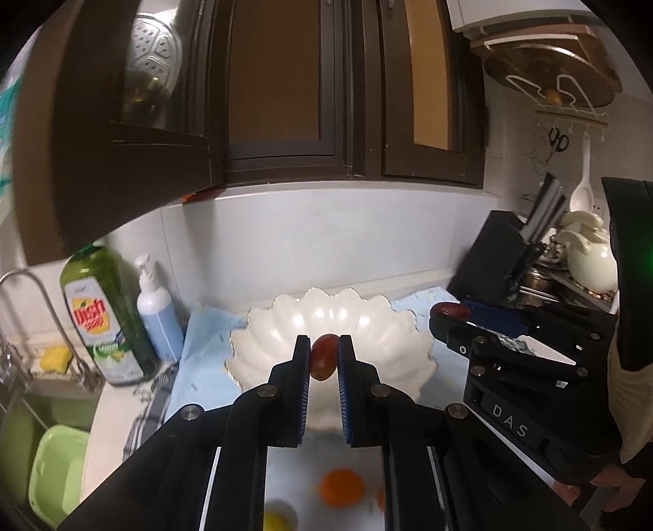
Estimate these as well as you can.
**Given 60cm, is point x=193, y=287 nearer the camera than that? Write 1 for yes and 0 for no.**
1

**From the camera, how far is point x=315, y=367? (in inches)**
4.6in

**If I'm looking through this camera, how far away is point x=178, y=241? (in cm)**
35.0cm

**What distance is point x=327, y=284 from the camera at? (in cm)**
48.0cm

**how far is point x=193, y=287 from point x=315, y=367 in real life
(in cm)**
35.1cm

